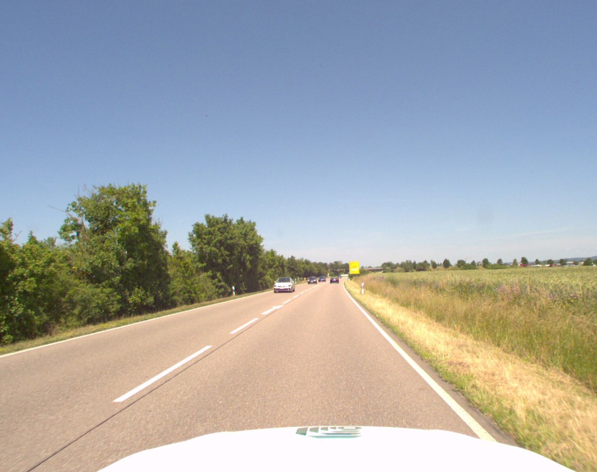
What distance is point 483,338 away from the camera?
986 cm

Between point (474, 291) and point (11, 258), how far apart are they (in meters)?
16.4

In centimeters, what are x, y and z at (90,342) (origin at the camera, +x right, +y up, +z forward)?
(-503, -258, 995)

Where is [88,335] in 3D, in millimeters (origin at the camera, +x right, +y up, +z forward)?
(-5673, -2708, 11180)

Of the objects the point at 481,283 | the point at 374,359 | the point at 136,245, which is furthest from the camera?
the point at 136,245

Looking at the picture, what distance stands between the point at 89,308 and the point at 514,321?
47.4 ft

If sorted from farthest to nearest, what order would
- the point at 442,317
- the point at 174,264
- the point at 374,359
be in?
the point at 174,264, the point at 442,317, the point at 374,359

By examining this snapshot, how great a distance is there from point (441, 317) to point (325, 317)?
413 cm

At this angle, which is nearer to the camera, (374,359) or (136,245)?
(374,359)

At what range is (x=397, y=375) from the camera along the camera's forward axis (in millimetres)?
5895

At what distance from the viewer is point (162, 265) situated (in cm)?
2208

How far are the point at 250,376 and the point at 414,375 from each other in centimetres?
251

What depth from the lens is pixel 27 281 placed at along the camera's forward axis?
12869mm

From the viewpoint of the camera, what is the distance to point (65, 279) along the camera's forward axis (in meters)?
14.9

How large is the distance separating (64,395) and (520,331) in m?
8.21

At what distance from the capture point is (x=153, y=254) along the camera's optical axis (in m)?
20.9

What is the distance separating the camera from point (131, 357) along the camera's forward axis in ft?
25.7

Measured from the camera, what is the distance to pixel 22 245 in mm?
13669

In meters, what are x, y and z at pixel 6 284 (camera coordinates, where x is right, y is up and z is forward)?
(-8.37, -1.43, 12.12)

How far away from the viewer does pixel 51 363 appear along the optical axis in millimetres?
7441

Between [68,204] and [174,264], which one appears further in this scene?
[174,264]

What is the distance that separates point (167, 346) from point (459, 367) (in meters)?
6.31

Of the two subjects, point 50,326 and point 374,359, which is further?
point 50,326
